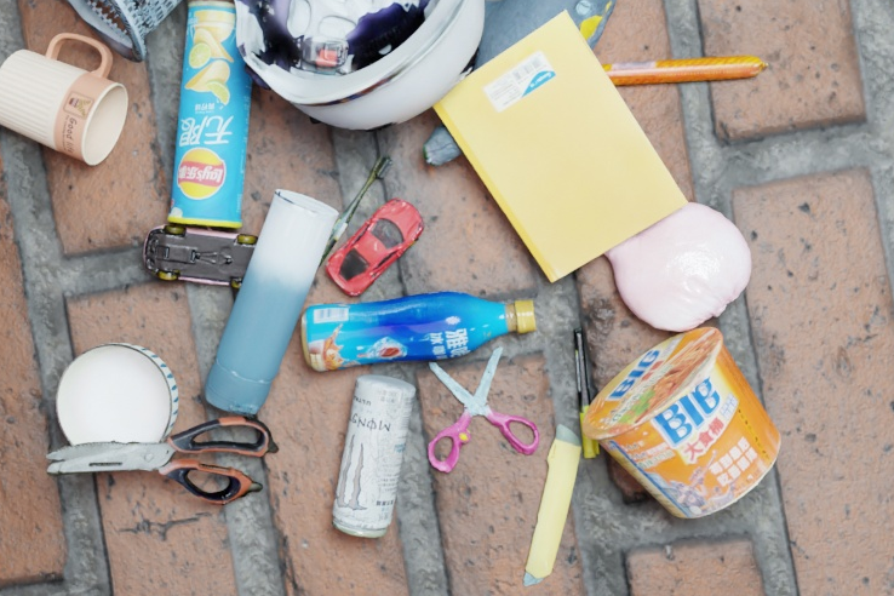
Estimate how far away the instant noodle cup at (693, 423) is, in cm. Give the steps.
Edge pixels: (638, 356), (734, 503)
Actual span parallel to the image plane ≈ 15.6 cm
Apparent span = √((734 - 638)² + (503 - 356)²) = 176 px
Focal length ≈ 1110 px
Distance = focal length · actual span / apparent span = 1110 · 15.6 / 176 = 98.4 cm
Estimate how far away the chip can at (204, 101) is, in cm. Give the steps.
Edge pixels: (220, 1), (204, 227)
Actual span parallel to the image plane ≈ 21.9 cm
Apparent span = √((220 - 204)² + (227 - 1)²) = 227 px
Distance = focal length · actual span / apparent span = 1110 · 21.9 / 227 = 107.1 cm
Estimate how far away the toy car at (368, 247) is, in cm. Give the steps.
Edge pixels: (335, 283), (415, 207)
Actual span parallel to the image plane ≈ 10.7 cm
Apparent span = √((415 - 335)² + (283 - 207)²) = 110 px
Distance = focal length · actual span / apparent span = 1110 · 10.7 / 110 = 108.0 cm
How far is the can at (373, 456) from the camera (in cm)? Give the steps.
Edge pixels: (387, 376), (357, 536)
Actual span parallel to the image plane ≈ 15.6 cm
Apparent span = √((387 - 357)² + (536 - 376)²) = 163 px
Distance = focal length · actual span / apparent span = 1110 · 15.6 / 163 = 106.2 cm
